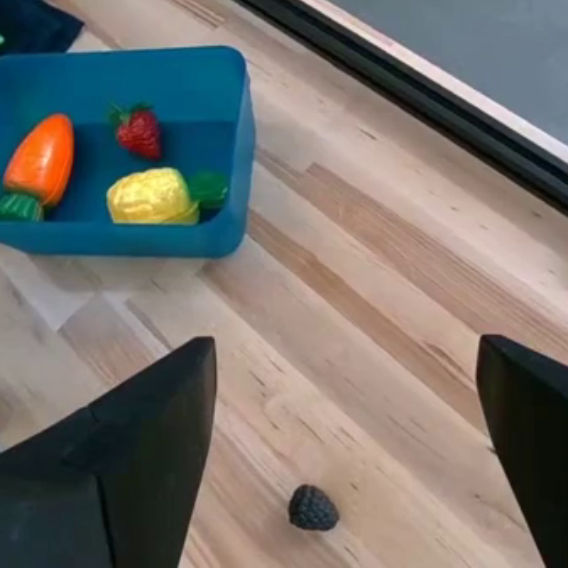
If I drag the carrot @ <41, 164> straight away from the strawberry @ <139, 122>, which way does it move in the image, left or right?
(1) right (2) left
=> 2
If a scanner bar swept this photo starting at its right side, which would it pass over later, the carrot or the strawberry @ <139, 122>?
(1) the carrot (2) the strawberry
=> 1
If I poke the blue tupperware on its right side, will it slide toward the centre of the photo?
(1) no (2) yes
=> 1
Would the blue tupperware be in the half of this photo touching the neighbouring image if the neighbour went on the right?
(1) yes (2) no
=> 2
